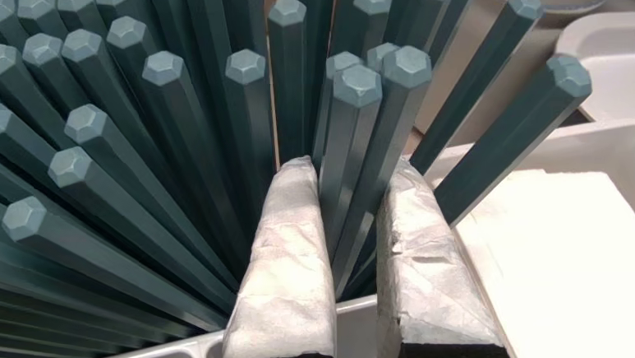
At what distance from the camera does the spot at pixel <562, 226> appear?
The spot at pixel <562, 226> sits about 8.7 in away.
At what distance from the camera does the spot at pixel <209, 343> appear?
The spot at pixel <209, 343> sits about 6.4 in away.
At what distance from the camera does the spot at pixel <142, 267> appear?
The spot at pixel <142, 267> sits about 4.7 in away.
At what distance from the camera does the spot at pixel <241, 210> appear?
The spot at pixel <241, 210> sits about 5.2 in away.
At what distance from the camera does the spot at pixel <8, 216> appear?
The spot at pixel <8, 216> sits about 3.3 in away.
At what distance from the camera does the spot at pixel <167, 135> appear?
The spot at pixel <167, 135> sits about 4.2 in away.
